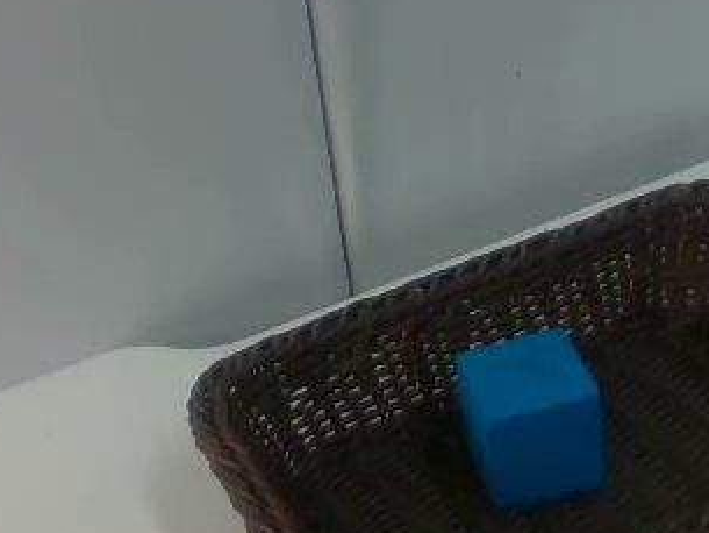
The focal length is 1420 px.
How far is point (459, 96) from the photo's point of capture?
2.466 feet

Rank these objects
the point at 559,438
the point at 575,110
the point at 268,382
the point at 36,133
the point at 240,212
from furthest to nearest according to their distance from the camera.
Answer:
1. the point at 575,110
2. the point at 240,212
3. the point at 36,133
4. the point at 268,382
5. the point at 559,438

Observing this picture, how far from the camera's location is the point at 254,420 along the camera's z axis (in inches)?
23.81

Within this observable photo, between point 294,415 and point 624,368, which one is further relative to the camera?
point 624,368

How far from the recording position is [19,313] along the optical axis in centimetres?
70.2

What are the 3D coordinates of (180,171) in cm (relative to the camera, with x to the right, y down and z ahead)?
(-8.4, -4.6, 70.1)

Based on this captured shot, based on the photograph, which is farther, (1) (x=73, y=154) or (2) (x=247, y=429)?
(1) (x=73, y=154)

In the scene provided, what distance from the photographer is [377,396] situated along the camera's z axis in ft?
2.08

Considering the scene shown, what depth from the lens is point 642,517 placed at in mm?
581

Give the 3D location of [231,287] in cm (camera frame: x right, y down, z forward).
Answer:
(-6.4, 1.1, 75.0)

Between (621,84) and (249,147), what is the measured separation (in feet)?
0.72

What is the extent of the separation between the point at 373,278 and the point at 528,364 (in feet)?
0.71

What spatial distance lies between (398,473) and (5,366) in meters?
0.22

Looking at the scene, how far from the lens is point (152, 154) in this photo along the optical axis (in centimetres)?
69.0

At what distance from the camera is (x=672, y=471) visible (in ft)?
1.97

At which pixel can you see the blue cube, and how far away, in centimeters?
[531, 415], 56.3 centimeters

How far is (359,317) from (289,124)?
0.13 metres

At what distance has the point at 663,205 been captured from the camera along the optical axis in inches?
26.39
